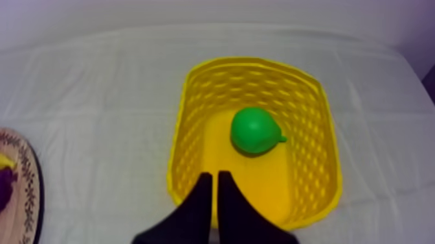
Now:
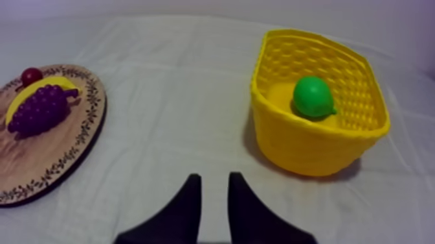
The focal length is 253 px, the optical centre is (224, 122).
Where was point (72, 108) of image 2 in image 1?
[12, 184]
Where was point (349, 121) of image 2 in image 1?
[300, 158]
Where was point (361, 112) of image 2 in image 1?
[312, 152]
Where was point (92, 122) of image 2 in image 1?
[33, 205]
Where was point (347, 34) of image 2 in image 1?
[302, 18]
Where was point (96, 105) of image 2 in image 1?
[31, 182]
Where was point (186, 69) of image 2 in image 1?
[112, 112]
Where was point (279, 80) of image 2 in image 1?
[216, 109]
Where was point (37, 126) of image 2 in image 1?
out of view
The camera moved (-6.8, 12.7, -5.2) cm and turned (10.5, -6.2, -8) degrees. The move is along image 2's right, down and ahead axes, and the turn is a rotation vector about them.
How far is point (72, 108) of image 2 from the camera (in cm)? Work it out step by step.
Same point in image 1: (12, 184)
Lens distortion: too large to triangulate
Estimated depth ~ 34.2 cm
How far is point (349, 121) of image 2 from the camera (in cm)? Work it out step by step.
Same point in image 1: (300, 158)
Lens distortion: too large to triangulate
Estimated depth ~ 35.9 cm
